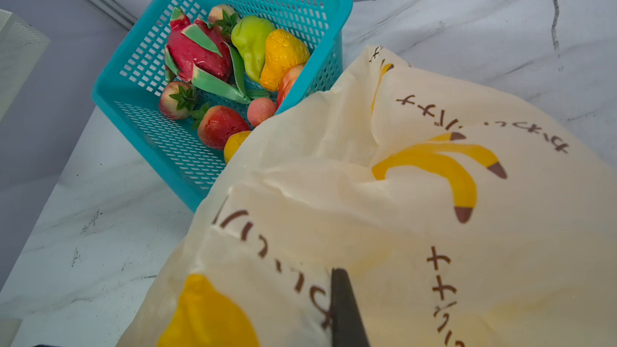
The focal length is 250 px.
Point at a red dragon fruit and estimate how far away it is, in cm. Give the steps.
Pixel: (196, 46)
Opposite edges: (167, 41), (229, 52)
Size in pixels = sqrt((229 - 167)**2 + (52 - 41)**2) = 63 px
Actual size ~ 8.8 cm
Distance from the camera = focal length * actual size / size in pixels = 250 * 8.8 / 63 = 34.9 cm
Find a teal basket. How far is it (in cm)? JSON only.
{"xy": [303, 4], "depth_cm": 31.1}
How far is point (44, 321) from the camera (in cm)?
40.0
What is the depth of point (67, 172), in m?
0.524
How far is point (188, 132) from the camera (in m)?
0.413
